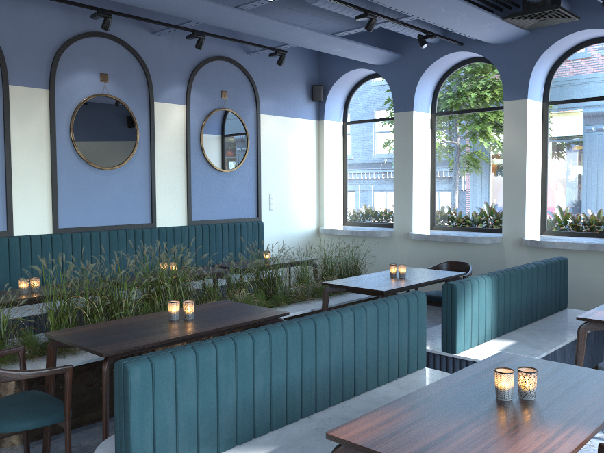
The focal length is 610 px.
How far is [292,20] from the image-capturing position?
8253 mm

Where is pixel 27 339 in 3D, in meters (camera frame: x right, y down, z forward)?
(-1.95, 0.80, 4.28)

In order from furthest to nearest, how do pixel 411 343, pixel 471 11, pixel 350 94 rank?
pixel 350 94 → pixel 471 11 → pixel 411 343

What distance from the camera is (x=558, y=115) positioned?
7617 millimetres

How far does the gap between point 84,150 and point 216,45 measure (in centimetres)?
242

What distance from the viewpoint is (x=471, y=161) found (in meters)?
8.42

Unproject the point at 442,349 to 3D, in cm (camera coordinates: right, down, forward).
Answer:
(100, 87, 436)

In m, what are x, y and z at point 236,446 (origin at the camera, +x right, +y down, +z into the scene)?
(-0.30, 1.00, 2.78)

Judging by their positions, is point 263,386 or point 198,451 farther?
point 263,386

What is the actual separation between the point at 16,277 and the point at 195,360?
430cm

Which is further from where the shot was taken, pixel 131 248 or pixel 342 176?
pixel 342 176

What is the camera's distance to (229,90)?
820cm

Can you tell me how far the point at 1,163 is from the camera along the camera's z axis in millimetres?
6023

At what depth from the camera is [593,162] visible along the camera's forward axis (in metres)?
7.38

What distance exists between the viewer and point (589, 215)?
7442 mm

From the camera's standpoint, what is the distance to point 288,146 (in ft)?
29.9

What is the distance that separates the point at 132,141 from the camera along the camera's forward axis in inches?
280

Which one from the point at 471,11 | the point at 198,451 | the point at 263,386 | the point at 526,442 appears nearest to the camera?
the point at 526,442

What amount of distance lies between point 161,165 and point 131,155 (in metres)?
0.44

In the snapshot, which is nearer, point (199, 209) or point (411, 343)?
point (411, 343)

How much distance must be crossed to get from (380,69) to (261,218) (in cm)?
275

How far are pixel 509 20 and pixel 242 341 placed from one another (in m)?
5.40

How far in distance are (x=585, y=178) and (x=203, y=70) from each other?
16.3 feet
